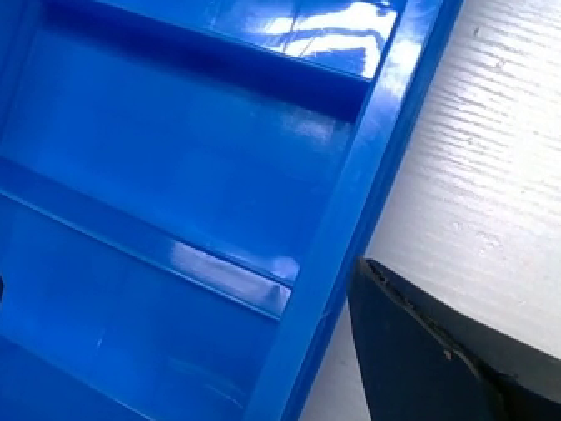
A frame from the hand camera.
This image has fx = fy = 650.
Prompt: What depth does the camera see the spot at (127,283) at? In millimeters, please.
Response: roughly 294 mm

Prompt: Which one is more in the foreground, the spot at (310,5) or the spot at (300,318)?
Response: the spot at (300,318)

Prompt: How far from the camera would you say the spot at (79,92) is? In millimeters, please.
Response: roughly 301 mm

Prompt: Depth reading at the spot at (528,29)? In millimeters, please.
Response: roughly 255 mm

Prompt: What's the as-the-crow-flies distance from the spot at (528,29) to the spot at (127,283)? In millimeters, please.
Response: roughly 196 mm

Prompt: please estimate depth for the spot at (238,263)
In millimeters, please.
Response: roughly 279 mm

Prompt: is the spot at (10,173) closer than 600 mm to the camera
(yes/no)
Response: yes

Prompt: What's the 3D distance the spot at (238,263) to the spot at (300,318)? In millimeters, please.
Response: roughly 91 mm

